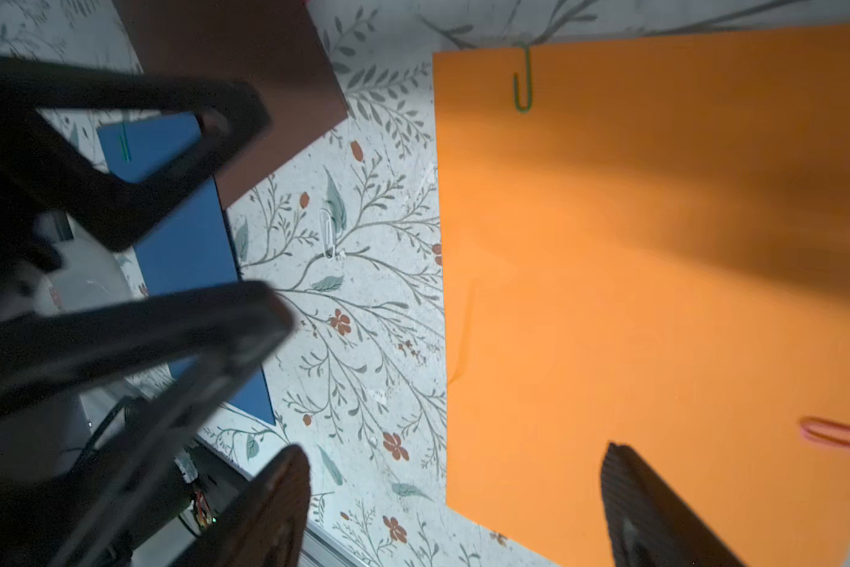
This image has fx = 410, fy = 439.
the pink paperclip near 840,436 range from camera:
12.4 cm.
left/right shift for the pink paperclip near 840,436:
11.5 cm right.
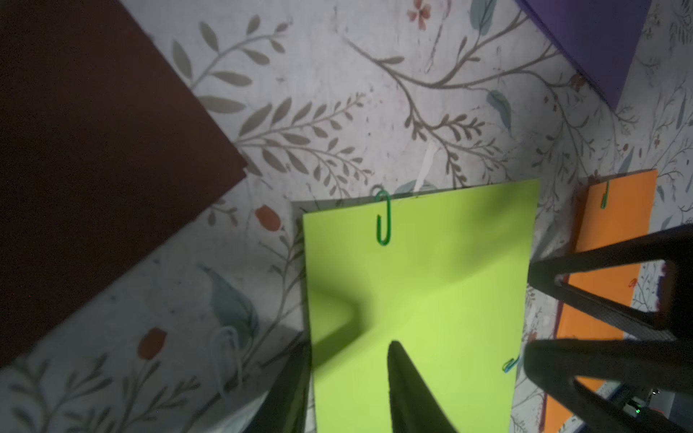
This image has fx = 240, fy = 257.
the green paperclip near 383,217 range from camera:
10.1 cm.
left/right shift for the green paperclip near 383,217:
1.5 cm right.
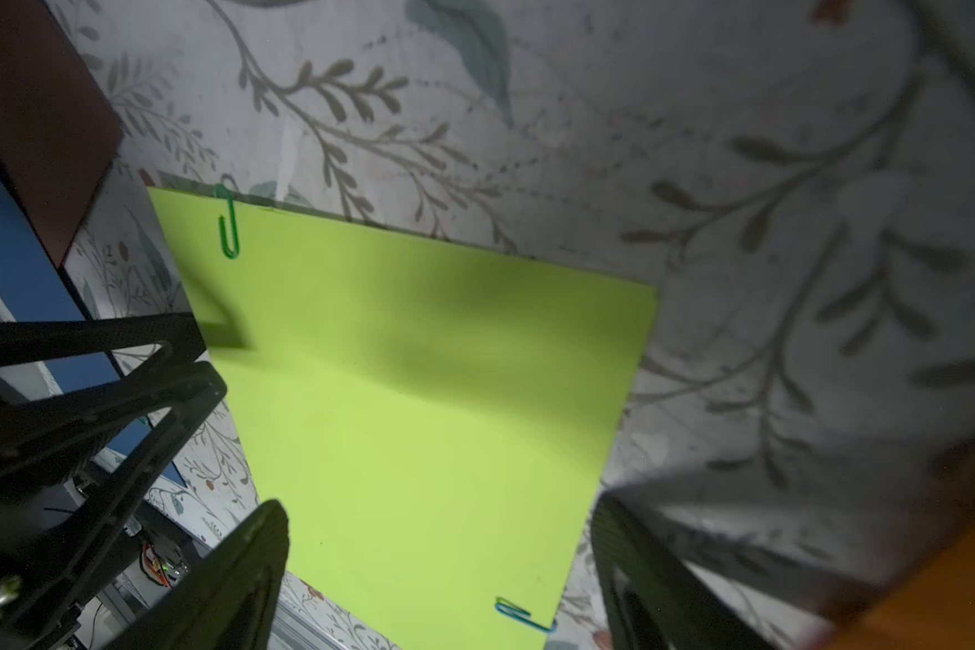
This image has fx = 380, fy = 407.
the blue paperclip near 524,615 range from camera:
12.9 cm.
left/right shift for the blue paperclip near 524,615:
2.7 cm right.
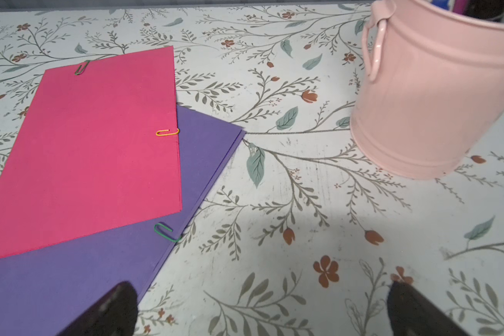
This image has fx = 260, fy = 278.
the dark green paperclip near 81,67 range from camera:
29.4 cm.
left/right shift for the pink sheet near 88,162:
15.1 cm left.
